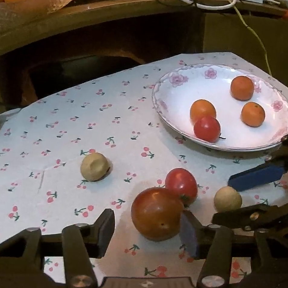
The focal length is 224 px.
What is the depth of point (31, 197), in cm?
20.8
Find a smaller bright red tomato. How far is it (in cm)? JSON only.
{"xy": [181, 183], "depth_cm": 18.8}
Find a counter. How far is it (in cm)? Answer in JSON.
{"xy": [3, 146], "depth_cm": 26.4}
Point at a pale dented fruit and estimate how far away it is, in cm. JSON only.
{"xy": [94, 166], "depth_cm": 20.9}
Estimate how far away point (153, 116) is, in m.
0.284
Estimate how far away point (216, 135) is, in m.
0.221
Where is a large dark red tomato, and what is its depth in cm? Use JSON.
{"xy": [156, 213], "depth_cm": 14.3}
